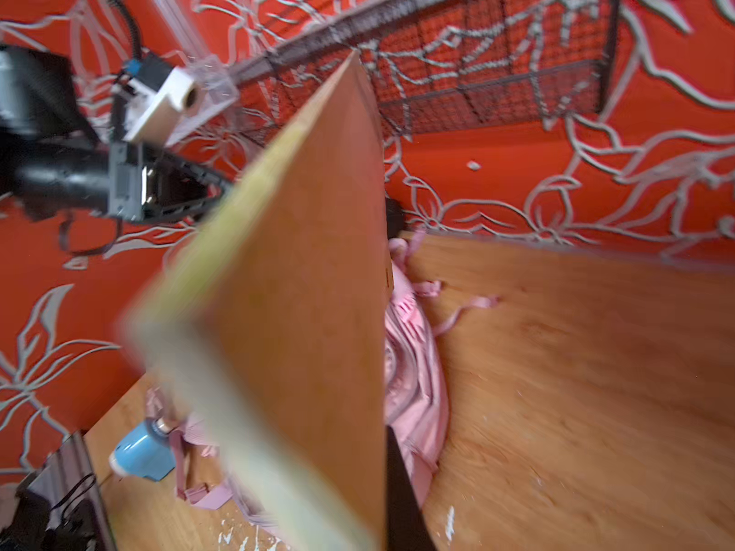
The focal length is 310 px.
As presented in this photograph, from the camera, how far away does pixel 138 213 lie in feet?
0.856

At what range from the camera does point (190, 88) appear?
0.297m

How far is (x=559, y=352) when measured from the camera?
41.5 cm

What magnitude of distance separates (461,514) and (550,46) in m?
0.522

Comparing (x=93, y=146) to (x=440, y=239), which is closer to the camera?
(x=93, y=146)

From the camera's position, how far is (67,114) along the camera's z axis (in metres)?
0.279

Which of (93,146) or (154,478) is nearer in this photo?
(93,146)

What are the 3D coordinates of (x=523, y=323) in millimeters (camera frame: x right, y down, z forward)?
(233, 66, 460)

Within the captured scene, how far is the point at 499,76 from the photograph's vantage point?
0.419 meters

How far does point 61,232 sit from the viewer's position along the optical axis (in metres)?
0.641

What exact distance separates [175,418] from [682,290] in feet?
2.767

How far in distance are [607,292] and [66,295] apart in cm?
100.7

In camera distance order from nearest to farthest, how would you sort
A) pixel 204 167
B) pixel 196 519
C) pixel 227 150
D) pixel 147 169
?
pixel 147 169 → pixel 204 167 → pixel 196 519 → pixel 227 150

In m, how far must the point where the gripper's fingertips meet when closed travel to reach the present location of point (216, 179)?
0.268

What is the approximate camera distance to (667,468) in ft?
1.002

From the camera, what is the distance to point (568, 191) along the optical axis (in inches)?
18.97

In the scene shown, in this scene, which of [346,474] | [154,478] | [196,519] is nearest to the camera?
[346,474]

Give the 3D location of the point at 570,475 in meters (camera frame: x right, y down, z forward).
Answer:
(0.215, 0.198, 0.331)

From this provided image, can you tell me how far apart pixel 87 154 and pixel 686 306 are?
68.9 centimetres

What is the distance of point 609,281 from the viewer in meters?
0.451

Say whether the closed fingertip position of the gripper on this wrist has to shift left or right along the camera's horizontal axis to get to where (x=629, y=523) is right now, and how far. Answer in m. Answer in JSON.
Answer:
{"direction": "right", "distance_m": 0.245}

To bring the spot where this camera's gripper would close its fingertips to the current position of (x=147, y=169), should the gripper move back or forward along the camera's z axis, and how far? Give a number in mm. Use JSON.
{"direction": "forward", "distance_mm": 163}

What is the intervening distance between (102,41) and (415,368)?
861 mm

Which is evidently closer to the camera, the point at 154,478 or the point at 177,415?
the point at 154,478

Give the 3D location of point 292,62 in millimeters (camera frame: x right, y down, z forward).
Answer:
(-145, -385, 587)

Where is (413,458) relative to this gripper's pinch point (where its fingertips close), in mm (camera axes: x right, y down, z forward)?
(52, 146, 259)

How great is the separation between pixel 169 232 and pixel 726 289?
3.393 ft
